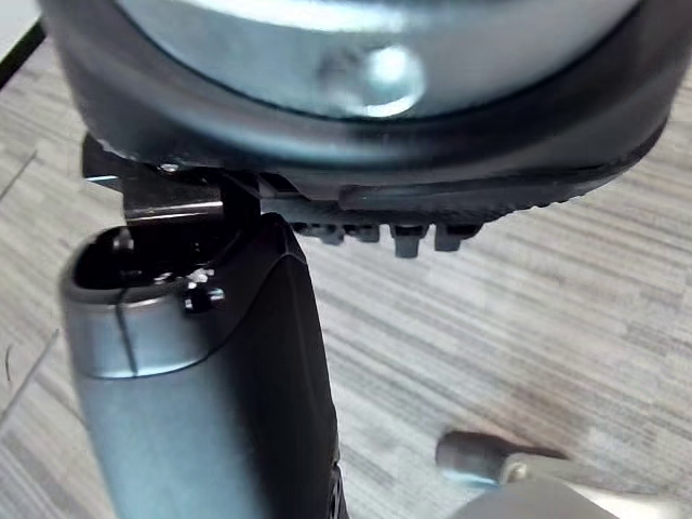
Is the spot at pixel (496, 135) in front of the spot at pixel (53, 178), as seen from the camera?
Yes
